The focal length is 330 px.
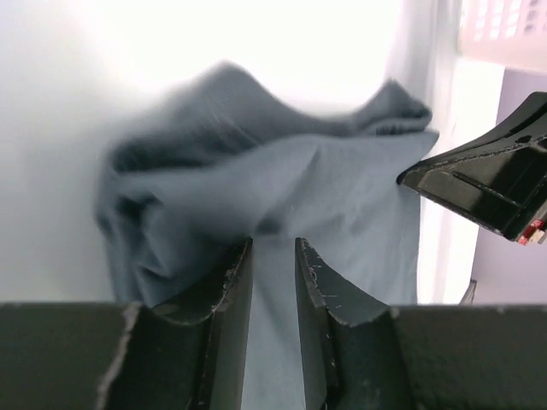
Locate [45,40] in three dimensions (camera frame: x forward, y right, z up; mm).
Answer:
(87, -60, 44)

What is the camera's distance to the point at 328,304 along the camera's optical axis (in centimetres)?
7.7

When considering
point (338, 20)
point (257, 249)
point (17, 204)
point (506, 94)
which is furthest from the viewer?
point (506, 94)

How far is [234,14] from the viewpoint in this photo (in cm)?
13.0

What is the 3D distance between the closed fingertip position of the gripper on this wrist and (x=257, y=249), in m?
0.006

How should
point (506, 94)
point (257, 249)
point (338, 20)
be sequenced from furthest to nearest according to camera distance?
1. point (506, 94)
2. point (338, 20)
3. point (257, 249)

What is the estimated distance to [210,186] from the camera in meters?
0.12

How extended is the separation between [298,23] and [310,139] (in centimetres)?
5.5

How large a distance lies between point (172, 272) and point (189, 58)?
0.252 feet

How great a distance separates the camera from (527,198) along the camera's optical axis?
0.717ft

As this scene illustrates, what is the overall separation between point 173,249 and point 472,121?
46.4 cm

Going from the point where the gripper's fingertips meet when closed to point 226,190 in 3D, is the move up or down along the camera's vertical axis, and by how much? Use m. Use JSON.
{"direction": "up", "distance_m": 0.024}

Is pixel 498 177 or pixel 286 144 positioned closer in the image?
pixel 286 144

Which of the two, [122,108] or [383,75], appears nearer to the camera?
[122,108]

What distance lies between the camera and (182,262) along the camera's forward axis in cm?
12.1

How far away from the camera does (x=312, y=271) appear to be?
0.10m

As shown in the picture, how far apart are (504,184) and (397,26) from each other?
5.20 inches

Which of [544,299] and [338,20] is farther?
[544,299]

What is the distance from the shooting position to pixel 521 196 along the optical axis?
219 mm

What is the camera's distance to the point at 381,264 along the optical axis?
0.25 m

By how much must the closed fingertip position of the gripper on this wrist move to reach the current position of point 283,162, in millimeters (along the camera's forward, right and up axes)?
(-5, 6, 36)

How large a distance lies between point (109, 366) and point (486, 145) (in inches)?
10.14

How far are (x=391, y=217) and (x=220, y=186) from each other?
0.16 metres

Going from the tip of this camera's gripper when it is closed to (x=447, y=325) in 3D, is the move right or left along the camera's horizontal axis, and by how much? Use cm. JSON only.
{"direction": "right", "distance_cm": 1.9}

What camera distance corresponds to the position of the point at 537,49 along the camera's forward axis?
0.29 m

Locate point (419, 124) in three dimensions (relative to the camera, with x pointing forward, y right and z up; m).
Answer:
(0.257, 0.114, 0.064)

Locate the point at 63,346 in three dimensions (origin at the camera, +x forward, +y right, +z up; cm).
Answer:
(3.1, -2.0, -1.3)
